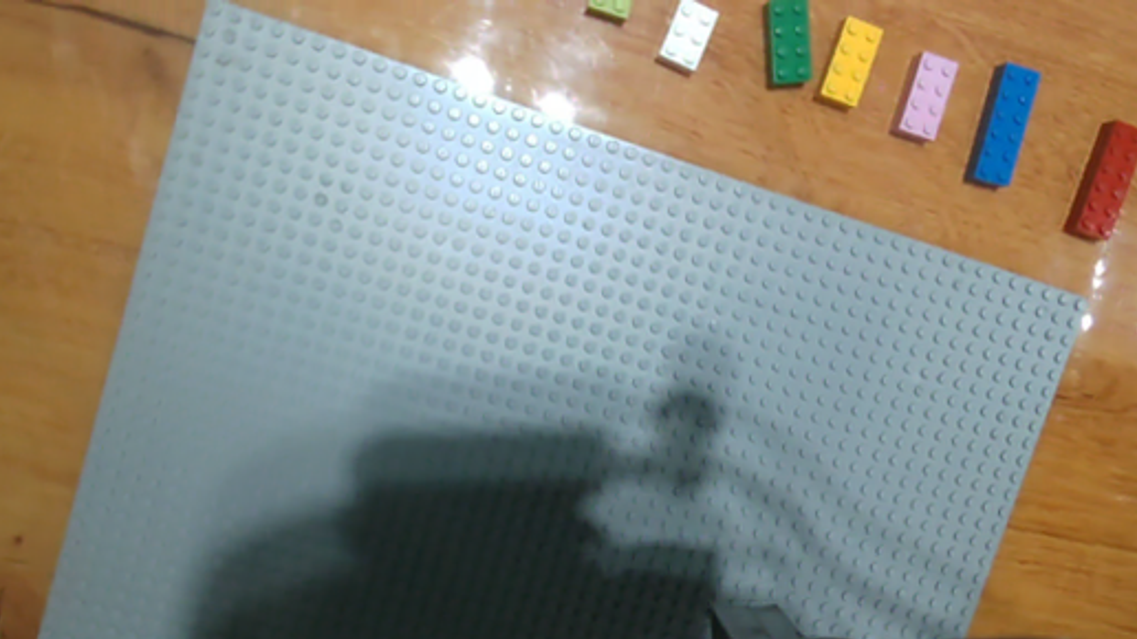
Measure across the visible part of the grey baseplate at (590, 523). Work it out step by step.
True size ≈ 38.0 cm
Edge pixels: (103, 394), (966, 624)
Size in the image = √((966 − 103)² + (624 − 394)²) = 893 px
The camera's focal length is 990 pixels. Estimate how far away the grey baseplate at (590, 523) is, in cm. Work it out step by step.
Distance = focal length × true size / size in the image = 990 × 38.0 / 893 = 42.1 cm
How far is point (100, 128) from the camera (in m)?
0.382
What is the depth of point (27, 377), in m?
0.391
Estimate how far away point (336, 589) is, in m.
0.414
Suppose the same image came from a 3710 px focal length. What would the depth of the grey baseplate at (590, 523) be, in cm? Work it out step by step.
Distance = focal length × true size / size in the image = 3710 × 38.0 / 893 = 157.9 cm
